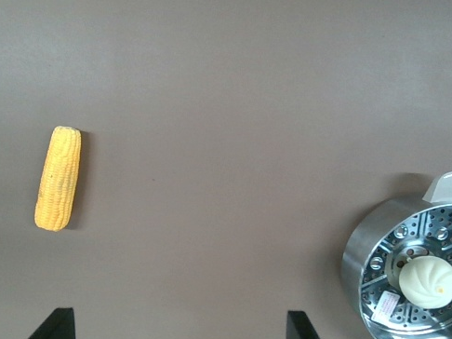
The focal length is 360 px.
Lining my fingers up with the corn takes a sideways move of 19.0 cm to the left.
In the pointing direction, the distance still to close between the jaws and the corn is 34.9 cm.
